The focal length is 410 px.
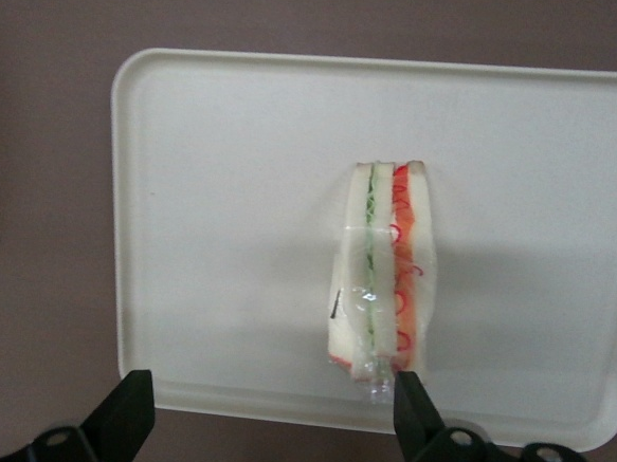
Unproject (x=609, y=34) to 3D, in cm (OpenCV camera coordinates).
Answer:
(18.7, -12.2, 26.0)

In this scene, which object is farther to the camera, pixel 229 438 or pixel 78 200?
pixel 229 438

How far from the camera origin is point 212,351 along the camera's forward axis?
1.035 feet

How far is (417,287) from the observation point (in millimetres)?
229

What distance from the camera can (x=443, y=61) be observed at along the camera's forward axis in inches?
10.61

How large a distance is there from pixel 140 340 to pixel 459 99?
0.960 ft

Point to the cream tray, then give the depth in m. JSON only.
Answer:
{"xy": [232, 198], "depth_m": 0.295}

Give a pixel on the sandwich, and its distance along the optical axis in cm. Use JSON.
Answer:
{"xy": [380, 268], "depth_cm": 22.3}

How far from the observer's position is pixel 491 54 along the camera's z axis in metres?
0.267

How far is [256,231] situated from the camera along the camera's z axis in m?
0.297

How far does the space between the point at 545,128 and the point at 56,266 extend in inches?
14.44

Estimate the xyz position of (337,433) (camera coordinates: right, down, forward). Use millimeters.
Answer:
(23, 161, 319)

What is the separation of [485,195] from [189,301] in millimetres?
227

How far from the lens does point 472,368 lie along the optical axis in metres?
0.299

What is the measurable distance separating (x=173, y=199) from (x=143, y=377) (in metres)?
0.180

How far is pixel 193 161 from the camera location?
0.293 metres

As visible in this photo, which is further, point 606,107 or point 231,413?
point 231,413

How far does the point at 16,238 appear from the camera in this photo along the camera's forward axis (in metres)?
0.316

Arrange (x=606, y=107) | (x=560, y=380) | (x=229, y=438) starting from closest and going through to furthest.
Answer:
1. (x=606, y=107)
2. (x=560, y=380)
3. (x=229, y=438)
